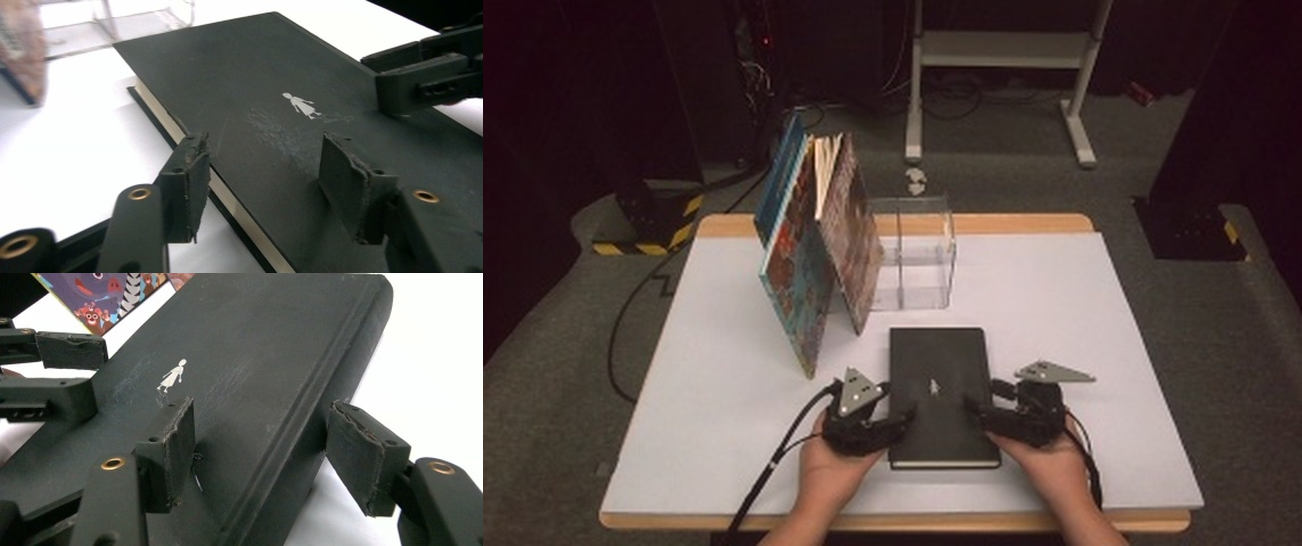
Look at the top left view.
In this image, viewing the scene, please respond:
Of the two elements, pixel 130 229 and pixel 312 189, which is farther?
pixel 312 189

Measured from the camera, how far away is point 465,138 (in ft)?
0.608

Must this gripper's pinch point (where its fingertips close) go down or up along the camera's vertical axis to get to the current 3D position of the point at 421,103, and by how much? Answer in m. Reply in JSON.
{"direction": "up", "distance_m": 0.034}

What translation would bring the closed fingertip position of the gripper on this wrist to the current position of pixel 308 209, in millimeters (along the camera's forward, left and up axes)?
(1, -21, -26)

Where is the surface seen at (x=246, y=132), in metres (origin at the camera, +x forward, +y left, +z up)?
(0.163, -0.003, 0.003)

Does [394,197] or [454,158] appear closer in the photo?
[394,197]

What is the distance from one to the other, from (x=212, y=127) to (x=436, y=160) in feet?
0.498

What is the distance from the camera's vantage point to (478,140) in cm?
18.5

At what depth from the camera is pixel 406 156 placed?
0.166 meters

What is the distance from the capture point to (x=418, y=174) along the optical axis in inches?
5.98

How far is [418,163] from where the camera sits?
163mm

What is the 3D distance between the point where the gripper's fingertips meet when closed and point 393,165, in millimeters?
99

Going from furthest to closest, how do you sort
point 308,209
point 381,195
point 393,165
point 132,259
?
point 393,165
point 308,209
point 381,195
point 132,259

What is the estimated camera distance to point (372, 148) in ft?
0.549

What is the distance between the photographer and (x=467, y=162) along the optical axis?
168 millimetres

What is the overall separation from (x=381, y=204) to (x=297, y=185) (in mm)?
60

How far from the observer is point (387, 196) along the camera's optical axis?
69 millimetres

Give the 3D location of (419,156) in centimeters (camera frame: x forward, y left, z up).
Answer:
(16.7, -12.2, -1.3)

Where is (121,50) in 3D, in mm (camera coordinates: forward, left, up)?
(213, 104, 75)

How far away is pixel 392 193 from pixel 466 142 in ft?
0.552

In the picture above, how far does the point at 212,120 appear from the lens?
6.56 inches

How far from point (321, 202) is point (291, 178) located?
20 mm

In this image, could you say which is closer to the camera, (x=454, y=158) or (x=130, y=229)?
(x=130, y=229)

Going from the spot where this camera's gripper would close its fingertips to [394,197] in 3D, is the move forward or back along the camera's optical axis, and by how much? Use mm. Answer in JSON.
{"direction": "back", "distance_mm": 45}

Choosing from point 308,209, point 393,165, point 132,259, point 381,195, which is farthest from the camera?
point 393,165

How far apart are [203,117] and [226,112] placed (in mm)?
17
